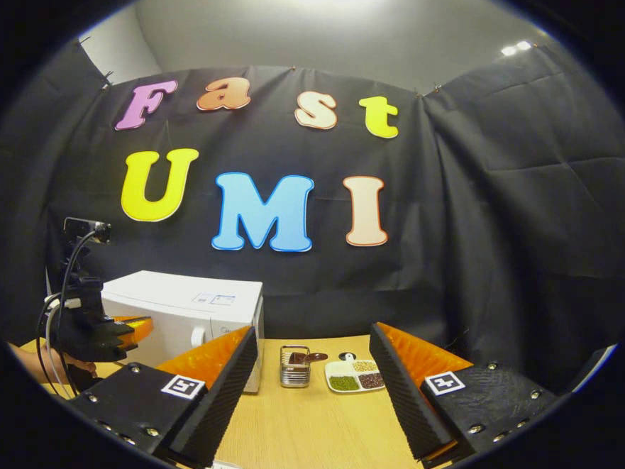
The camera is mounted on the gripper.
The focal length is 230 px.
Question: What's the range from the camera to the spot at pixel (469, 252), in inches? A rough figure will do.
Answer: around 27 inches

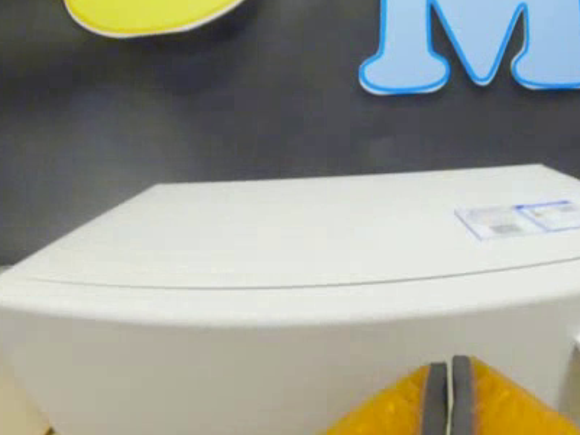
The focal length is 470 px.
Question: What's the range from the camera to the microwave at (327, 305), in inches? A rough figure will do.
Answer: around 8 inches

